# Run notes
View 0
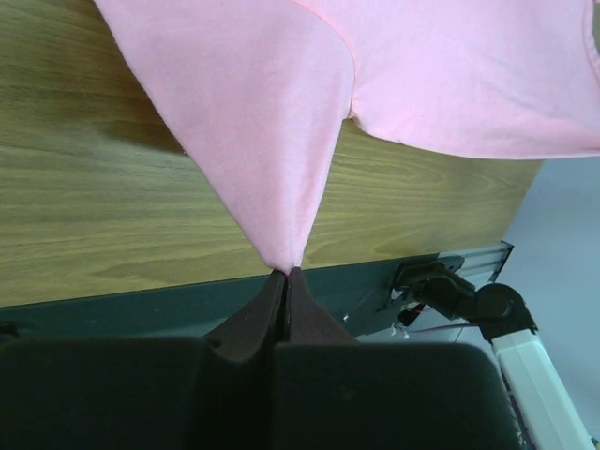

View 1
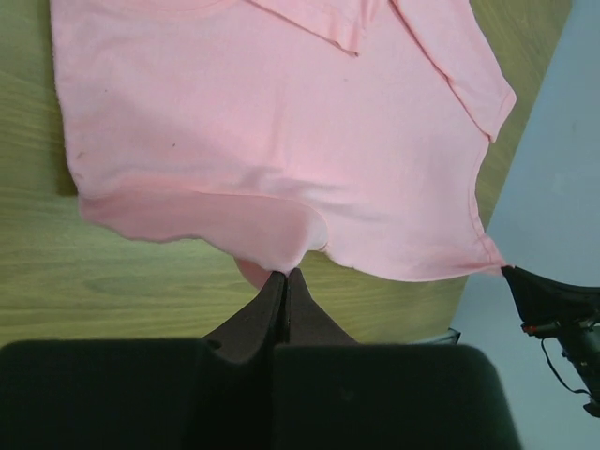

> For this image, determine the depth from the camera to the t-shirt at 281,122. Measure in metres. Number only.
0.306
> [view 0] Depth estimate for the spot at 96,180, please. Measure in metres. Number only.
0.207
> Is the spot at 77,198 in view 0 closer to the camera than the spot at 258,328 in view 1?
No.
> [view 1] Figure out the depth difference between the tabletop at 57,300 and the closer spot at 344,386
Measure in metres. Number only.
0.197
